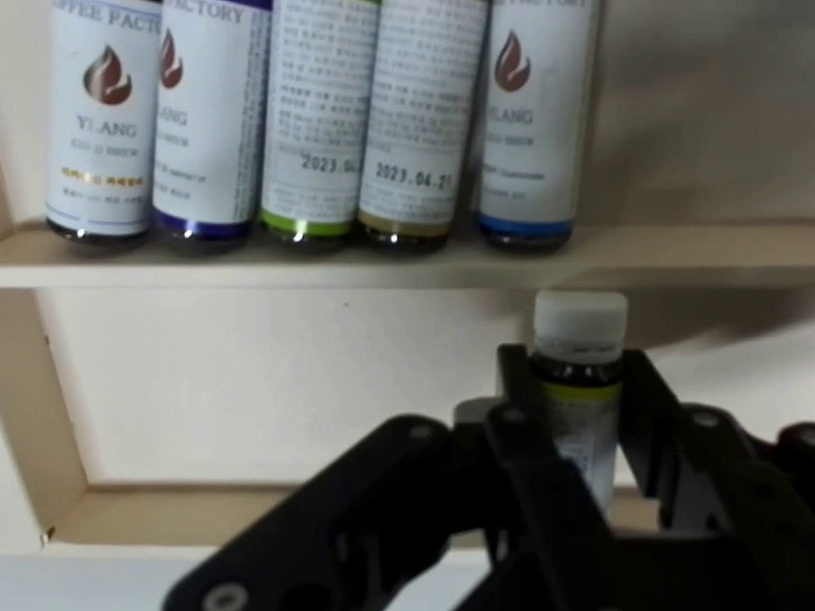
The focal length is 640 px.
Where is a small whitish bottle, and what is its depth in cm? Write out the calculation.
Location: (324, 29)
Edge pixels: (267, 120), (366, 127)
Size in pixels = √((366 - 267)² + (127 - 120)²) = 99 px
True size ≈ 2.3 cm
Depth = focal length · true size / size in pixels = 640 · 2.3 / 99 = 14.9 cm
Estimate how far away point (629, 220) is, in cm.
17.2
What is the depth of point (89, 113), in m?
0.147
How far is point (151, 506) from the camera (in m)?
0.207
